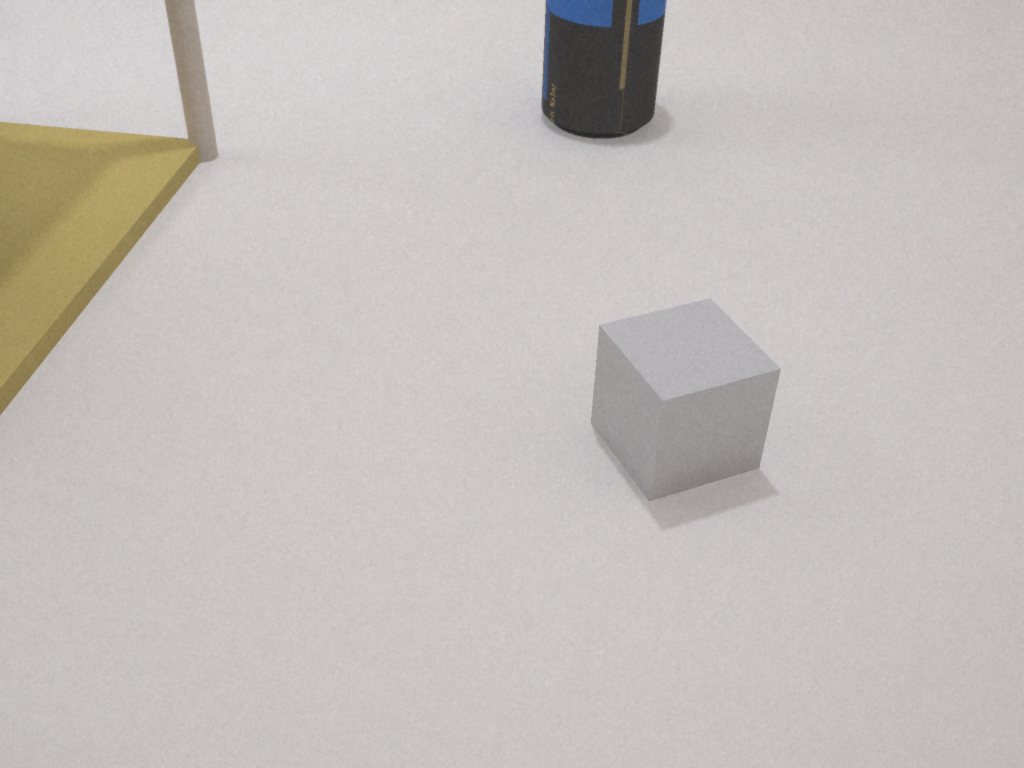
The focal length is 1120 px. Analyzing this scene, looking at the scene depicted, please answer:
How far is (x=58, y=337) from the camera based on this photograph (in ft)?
1.569

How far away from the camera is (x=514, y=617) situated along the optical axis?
0.367 metres

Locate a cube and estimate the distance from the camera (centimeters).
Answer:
[682,397], 38.4 centimeters

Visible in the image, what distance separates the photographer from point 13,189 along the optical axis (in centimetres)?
56.1

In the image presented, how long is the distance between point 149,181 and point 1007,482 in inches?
16.73

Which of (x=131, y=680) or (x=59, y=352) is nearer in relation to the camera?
(x=131, y=680)

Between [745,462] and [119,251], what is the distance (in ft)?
1.005

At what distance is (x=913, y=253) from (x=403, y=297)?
0.252 metres

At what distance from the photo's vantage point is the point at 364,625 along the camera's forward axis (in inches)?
14.29

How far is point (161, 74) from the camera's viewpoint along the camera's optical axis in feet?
2.290

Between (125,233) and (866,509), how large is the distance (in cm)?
35.6

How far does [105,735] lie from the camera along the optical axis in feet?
1.079

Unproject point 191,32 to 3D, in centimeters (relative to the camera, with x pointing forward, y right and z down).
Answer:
(56.5, -16.2, -17.8)

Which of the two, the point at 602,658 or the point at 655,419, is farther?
the point at 655,419

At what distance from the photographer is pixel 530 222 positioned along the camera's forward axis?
1.858 feet

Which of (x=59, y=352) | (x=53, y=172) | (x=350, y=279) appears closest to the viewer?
(x=59, y=352)

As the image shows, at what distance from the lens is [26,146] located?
598 mm

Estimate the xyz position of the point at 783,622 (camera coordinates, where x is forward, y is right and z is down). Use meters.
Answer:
(0.368, 0.089, 0.079)
